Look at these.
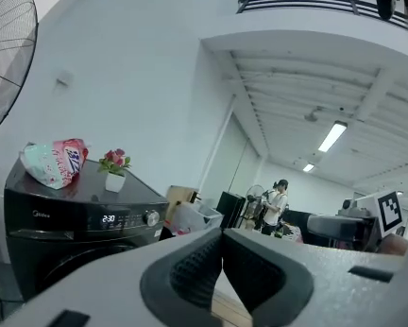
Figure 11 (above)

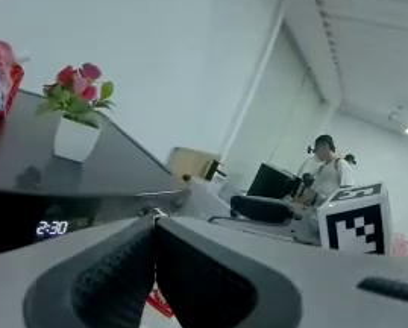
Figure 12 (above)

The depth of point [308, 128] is 4.60 m.
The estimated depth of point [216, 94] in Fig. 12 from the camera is 1.67 m.
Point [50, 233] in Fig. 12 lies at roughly 0.26 m from the camera.
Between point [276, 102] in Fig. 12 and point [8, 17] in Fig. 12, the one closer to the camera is point [8, 17] in Fig. 12.
